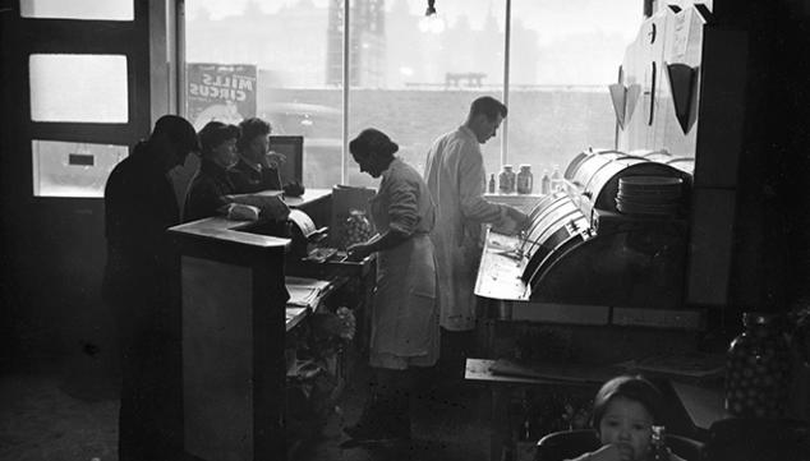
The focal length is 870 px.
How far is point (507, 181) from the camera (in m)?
7.148
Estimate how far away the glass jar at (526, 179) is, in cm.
715.2
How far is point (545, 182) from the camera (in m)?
7.188
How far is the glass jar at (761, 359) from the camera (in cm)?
287.7
